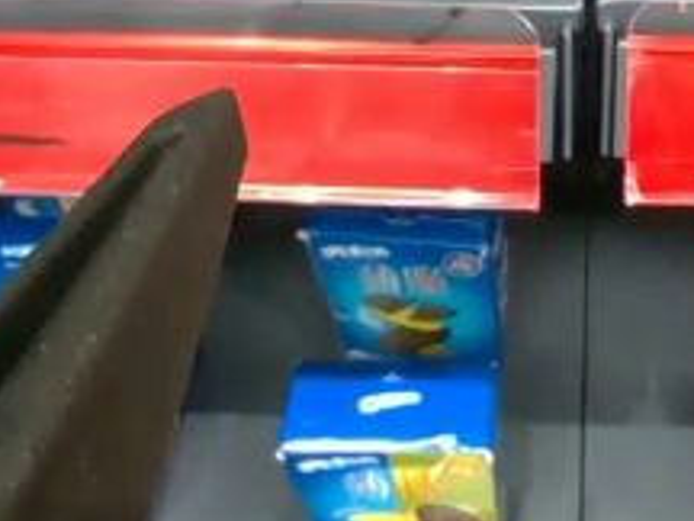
Depth to the spot at pixel <277, 516>, please. Report lengths in m. Tell me briefly. 0.64 m from the camera.
Compare the depth of the spot at pixel <467, 461> and the spot at pixel <162, 268>; which is closer to the camera? Tell me briefly. The spot at pixel <162, 268> is closer to the camera.
How far is the spot at pixel <277, 516> located from the spot at pixel <464, 49> (m)? Tell me briefly. Around 0.44 m, point to point.
What's the depth to the spot at pixel <464, 49> (m)? Tell me briefly. About 0.24 m from the camera.
Of the spot at pixel <644, 355> and the spot at pixel <56, 503>, is the latter farther from the camera? no
In this photo, does the spot at pixel <194, 146> lie less than 0.05 m from the point the shot was taken from? no
Please estimate how far the spot at pixel <162, 268> lies from the spot at pixel <467, 461>. Report lengths in m. Tell me briefly. About 0.43 m, straight-line.
